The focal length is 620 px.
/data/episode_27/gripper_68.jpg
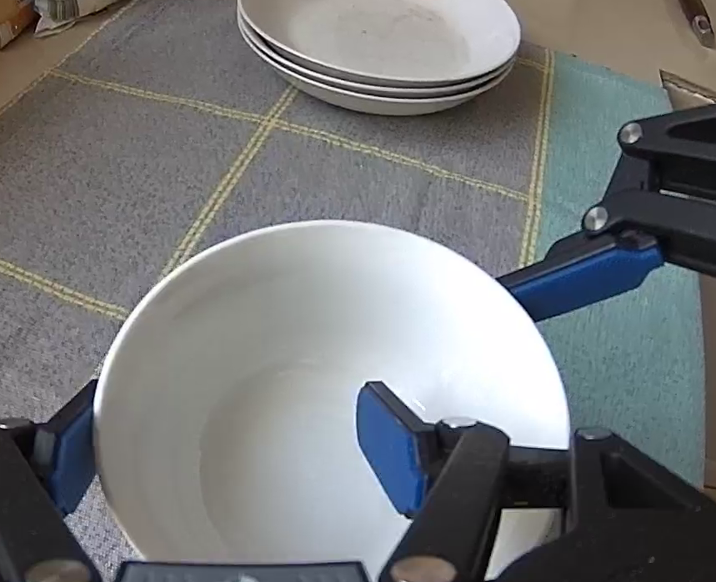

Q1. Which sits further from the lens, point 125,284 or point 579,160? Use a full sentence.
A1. In this photo, of point 579,160 and point 125,284, the more distant one is point 579,160.

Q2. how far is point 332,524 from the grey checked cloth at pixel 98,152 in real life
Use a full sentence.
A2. The grey checked cloth at pixel 98,152 and point 332,524 sit about 25.1cm from each other.

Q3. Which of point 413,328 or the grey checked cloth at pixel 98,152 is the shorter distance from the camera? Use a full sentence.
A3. In the comparison between point 413,328 and the grey checked cloth at pixel 98,152, the closer to the camera is point 413,328.

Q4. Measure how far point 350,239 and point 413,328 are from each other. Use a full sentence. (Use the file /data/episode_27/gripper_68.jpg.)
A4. The direct distance between point 350,239 and point 413,328 works out to 3.0cm.

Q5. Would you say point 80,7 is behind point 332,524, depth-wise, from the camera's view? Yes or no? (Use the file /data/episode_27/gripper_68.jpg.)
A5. yes

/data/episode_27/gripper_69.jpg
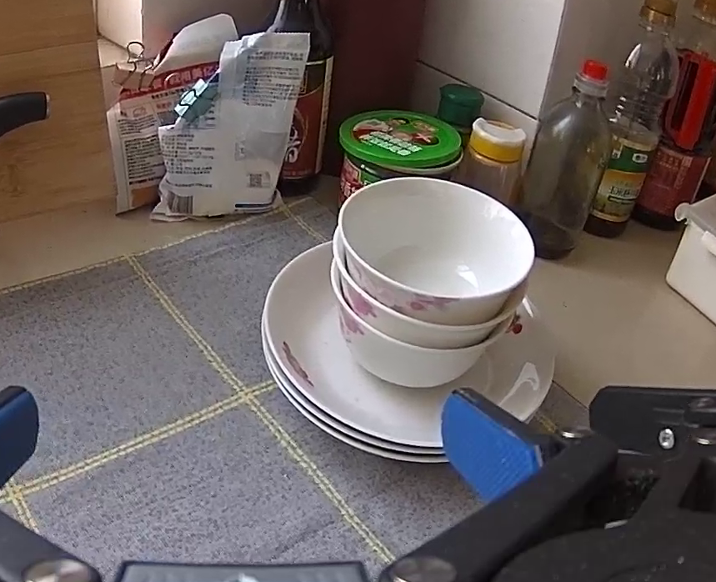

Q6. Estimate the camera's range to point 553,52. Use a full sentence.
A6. Relative to the camera, point 553,52 sits at a depth of 48.4cm.

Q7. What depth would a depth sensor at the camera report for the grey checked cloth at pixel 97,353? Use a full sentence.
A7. The range from the camera to the grey checked cloth at pixel 97,353 is 36.9cm.

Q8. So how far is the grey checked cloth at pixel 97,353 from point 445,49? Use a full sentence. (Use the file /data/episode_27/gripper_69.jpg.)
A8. Between the grey checked cloth at pixel 97,353 and point 445,49, the distance is 42.3cm.

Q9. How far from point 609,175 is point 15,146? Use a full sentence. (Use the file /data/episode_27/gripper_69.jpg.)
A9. The 3D distance between point 15,146 and point 609,175 comes to 50.2cm.

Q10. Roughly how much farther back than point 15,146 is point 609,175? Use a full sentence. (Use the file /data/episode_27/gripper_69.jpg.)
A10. The depth offset of point 609,175 relative to point 15,146 is 18.1cm.

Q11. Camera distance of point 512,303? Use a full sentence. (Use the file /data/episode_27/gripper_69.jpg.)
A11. Measured from the camera, point 512,303 is 31.9cm away.

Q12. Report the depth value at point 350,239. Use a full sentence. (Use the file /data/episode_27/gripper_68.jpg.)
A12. The camera's distance to point 350,239 comes out to 16.4cm.

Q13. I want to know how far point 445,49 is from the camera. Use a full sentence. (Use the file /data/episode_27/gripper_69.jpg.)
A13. Seen from the camera, point 445,49 lies at a depth of 57.1cm.

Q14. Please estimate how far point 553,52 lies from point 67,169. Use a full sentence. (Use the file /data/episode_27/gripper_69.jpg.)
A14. From point 553,52 to point 67,169 it is 39.9cm.

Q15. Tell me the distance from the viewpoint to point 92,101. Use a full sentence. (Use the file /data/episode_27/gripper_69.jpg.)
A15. Point 92,101 has a depth from the camera of 39.1cm.

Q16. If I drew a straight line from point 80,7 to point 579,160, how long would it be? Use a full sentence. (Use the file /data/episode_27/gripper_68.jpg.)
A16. The distance separating point 80,7 and point 579,160 is roughly 36.3cm.

